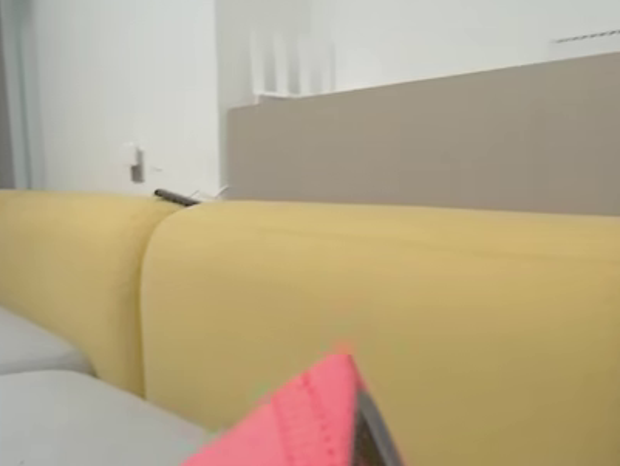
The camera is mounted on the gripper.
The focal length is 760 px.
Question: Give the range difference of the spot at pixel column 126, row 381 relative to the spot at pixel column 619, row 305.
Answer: 926 millimeters

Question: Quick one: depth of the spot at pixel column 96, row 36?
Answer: 2522 millimeters

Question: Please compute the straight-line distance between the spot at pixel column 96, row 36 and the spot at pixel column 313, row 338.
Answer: 1788 millimeters

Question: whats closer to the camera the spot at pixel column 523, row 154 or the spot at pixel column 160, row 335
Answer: the spot at pixel column 523, row 154

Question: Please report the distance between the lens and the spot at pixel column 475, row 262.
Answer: 856 millimeters

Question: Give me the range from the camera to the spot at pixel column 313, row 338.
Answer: 1053 millimeters

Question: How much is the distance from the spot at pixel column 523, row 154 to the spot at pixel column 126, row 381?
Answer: 965 millimeters

